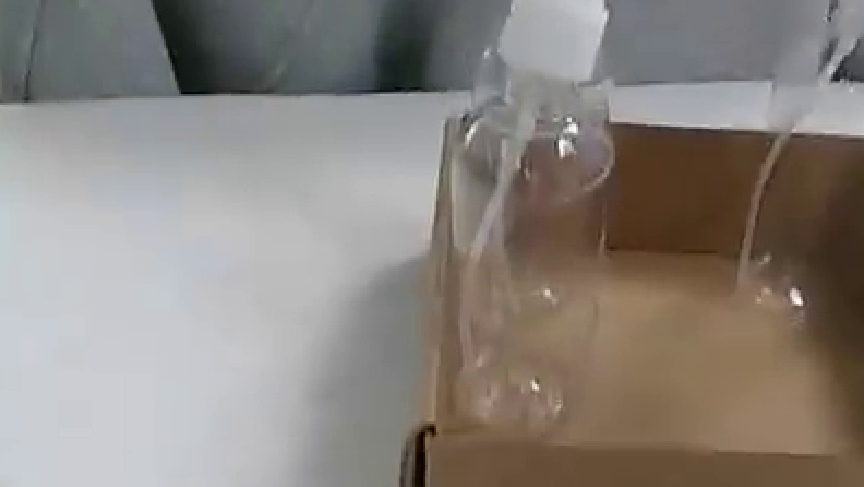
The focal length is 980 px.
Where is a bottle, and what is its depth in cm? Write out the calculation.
Location: (531, 167)
Endpoints: (466, 121), (609, 134)
Span in the image = sqrt((609 - 466)^2 + (134 - 121)^2) = 144 px
Actual span: about 4.2 cm
Depth = focal length * actual span / span in the image = 980 * 4.2 / 144 = 28.6 cm
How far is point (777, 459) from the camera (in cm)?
25.0
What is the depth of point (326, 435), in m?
0.333
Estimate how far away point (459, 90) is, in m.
0.548
